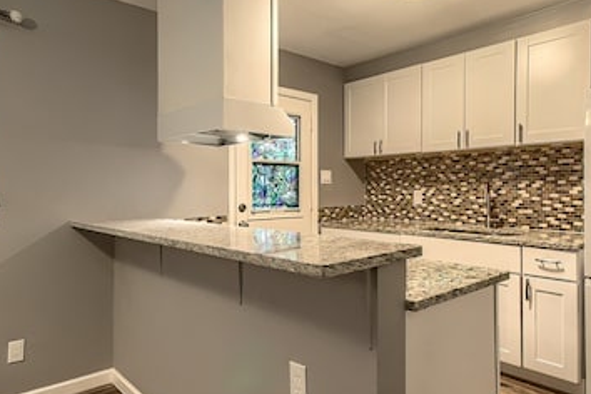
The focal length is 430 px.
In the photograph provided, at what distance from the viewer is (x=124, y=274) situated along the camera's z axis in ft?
9.07

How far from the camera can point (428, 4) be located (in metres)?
2.75

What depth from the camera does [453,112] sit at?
130 inches

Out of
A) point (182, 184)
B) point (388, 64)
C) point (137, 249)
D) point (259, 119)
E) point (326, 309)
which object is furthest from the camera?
point (388, 64)

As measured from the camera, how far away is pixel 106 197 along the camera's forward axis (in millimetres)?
2874

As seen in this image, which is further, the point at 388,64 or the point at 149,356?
the point at 388,64

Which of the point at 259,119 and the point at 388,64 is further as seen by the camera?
the point at 388,64

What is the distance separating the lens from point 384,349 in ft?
3.97

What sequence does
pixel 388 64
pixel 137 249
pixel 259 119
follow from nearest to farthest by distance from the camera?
pixel 259 119 < pixel 137 249 < pixel 388 64

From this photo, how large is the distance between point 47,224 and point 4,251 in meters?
0.24

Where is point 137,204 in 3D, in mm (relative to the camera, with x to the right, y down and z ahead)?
(-1039, 40, 3001)

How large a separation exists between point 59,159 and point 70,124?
8.7 inches

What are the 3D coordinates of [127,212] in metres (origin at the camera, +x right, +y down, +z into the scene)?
(-1.09, 0.09, 2.97)

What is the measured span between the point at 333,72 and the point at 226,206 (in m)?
1.73

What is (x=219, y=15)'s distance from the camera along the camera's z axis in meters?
2.10

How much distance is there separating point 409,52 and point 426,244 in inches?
67.1

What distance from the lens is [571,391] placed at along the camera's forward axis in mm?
2554

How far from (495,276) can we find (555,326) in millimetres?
1357

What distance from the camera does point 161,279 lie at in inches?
92.3

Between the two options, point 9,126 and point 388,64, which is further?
point 388,64

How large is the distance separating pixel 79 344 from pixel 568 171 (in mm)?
3449

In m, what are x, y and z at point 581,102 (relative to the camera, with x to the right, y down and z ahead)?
(1.81, -0.60, 2.56)

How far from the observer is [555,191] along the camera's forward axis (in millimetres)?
3026
